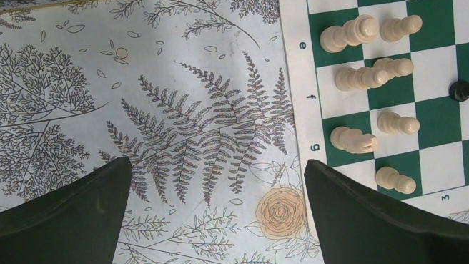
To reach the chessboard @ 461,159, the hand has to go right.
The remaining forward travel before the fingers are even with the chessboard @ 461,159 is 2 in.
